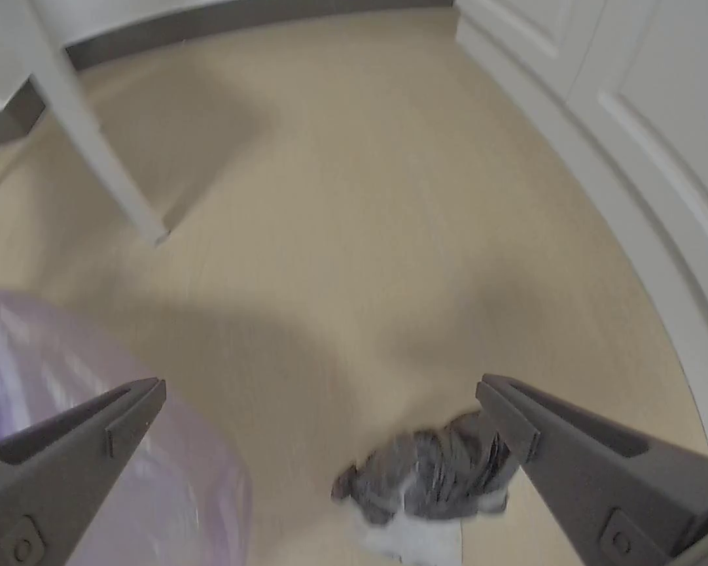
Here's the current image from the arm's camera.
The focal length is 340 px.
- The spot at (113,190) is how far from the camera? Answer in a sentence.
- The spot at (113,190) is at a depth of 31.7 centimeters.
- Looking at this photo, what's the depth of the spot at (559,143)? Answer in a sentence.
- In this image, the depth of the spot at (559,143) is roughly 47.8 centimeters.
- Not the pixel distance, the real one: how far is the spot at (322,176) from the spot at (549,110)? Answer in a sentence.
- The distance of the spot at (322,176) from the spot at (549,110) is about 38.9 centimeters.
- Say which is more distant from the camera: the spot at (549,110) or the spot at (114,250). Answer in a sentence.
- Of the spot at (549,110) and the spot at (114,250), the more distant from the viewpoint is the spot at (549,110).
- What's the distance to the spot at (262,99) from the camera position? Answer in a sentence.
- In this image, the depth of the spot at (262,99) is roughly 54.9 centimeters.
- What is the depth value of the spot at (322,176)? Answer in a sentence.
- The range from the camera to the spot at (322,176) is 46.4 centimeters.
- What's the depth to the spot at (599,184)? Answer in a sentence.
- Relative to the camera, the spot at (599,184) sits at a depth of 42.0 centimeters.
